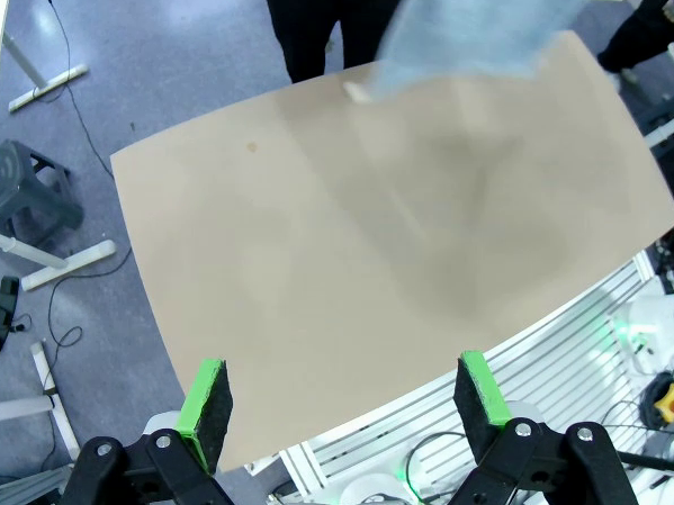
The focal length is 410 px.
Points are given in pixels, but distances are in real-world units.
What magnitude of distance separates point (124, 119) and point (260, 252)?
1434 mm

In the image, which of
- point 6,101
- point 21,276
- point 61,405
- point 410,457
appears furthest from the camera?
point 6,101

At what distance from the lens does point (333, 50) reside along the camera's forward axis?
1829 millimetres

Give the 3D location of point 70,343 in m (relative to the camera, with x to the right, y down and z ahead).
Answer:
(-1.089, 0.370, 1.390)

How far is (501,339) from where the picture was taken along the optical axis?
2.217 ft

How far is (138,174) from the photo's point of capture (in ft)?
2.218

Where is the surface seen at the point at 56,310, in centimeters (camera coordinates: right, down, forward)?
(-116.9, 24.3, 141.0)

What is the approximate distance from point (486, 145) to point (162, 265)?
0.648 meters

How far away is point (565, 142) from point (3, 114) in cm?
250.6

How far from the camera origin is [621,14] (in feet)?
7.329

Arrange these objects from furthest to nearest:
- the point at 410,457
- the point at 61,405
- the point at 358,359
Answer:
the point at 61,405 → the point at 410,457 → the point at 358,359

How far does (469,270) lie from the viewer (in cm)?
69.8

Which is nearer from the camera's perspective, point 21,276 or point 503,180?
point 503,180

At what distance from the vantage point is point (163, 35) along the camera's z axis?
1.772 meters

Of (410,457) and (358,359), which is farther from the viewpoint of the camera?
(410,457)

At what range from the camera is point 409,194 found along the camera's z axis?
718 millimetres

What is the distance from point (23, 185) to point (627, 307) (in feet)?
6.293

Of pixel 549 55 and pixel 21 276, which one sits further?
pixel 21 276

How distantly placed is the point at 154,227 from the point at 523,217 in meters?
0.681

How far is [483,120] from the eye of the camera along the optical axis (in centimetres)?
77.4

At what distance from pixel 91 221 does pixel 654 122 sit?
10.127ft

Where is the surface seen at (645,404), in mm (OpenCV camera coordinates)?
(823, 406, 812)

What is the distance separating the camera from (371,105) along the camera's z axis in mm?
754
